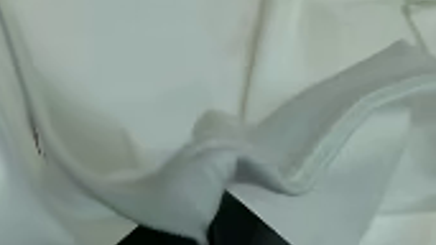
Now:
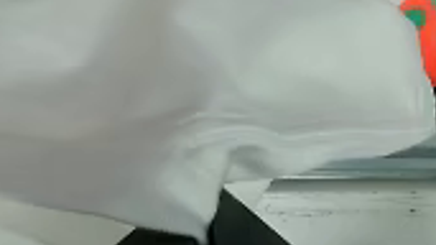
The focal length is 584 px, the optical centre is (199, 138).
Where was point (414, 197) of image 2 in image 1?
out of view
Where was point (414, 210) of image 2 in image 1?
out of view
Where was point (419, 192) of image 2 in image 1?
out of view
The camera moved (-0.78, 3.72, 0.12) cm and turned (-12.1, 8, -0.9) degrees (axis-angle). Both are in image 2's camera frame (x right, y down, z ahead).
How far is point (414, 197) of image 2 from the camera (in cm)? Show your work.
In image 1: out of view, so can't triangulate
Depth: about 40.4 cm
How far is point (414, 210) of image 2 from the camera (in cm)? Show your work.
In image 1: out of view, so can't triangulate
Depth: about 40.8 cm
